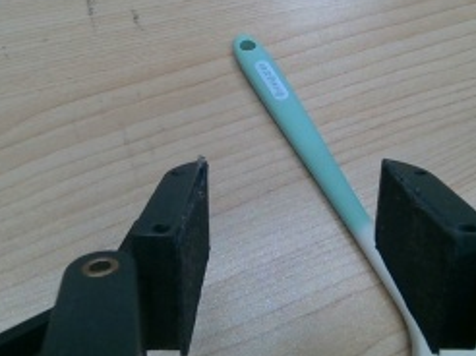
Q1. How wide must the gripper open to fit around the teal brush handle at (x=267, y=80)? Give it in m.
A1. 0.014 m.

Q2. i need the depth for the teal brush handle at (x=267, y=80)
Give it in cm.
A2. 18.8 cm.

